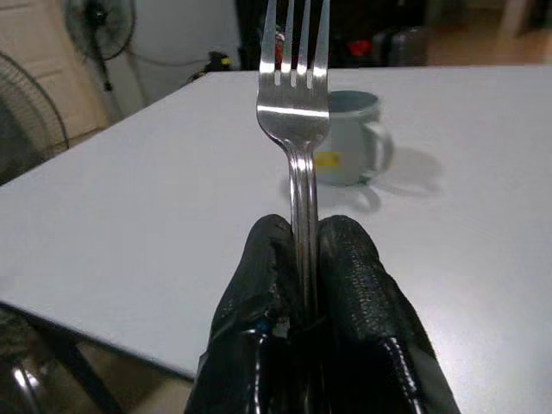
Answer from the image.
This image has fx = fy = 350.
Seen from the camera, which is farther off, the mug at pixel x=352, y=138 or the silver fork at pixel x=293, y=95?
The mug
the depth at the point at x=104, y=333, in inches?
8.9 in
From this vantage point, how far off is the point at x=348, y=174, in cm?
32.5 cm
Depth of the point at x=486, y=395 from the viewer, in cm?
16.4 cm
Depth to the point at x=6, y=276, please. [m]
0.293 m
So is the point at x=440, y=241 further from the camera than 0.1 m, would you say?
Yes
